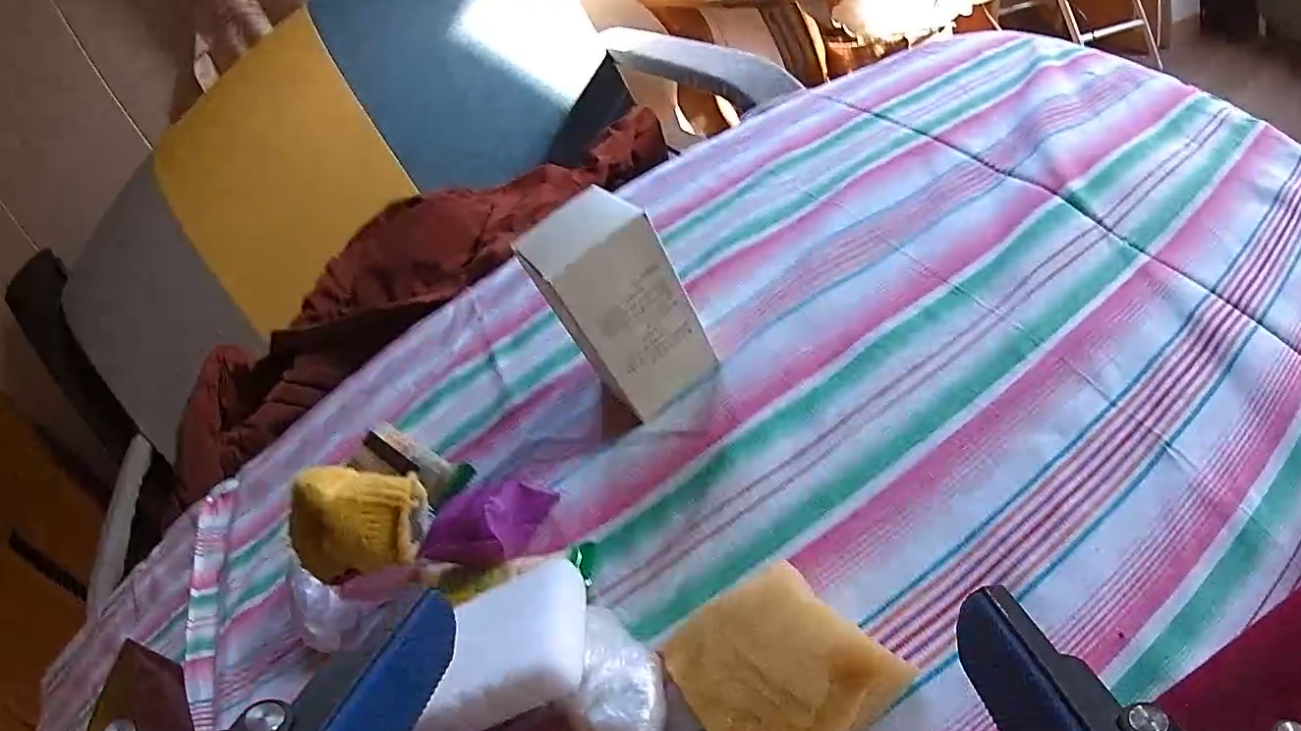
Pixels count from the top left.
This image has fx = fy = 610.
If the photo is rotated 90 degrees clockwise, which ends up farther right: the yellow knitted hat at <355, 522> or the white foam block at <512, 652>? Return JSON.
Answer: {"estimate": "the yellow knitted hat"}
Reading the picture downward from its upper edge, which comes last, the yellow knitted hat at <355, 522> or the white foam block at <512, 652>? Return JSON.
Answer: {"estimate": "the white foam block"}
